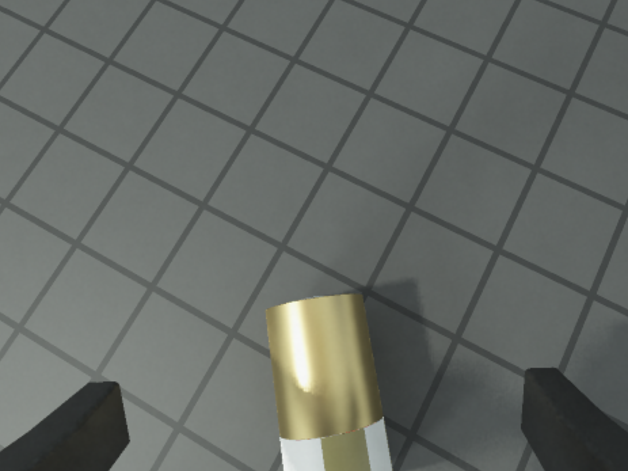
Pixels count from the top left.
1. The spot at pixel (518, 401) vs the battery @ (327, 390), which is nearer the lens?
the battery @ (327, 390)
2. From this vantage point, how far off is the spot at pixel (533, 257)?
roughly 15.4 centimetres
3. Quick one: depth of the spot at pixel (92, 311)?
roughly 17.3 centimetres
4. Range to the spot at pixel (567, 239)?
roughly 15.3 centimetres
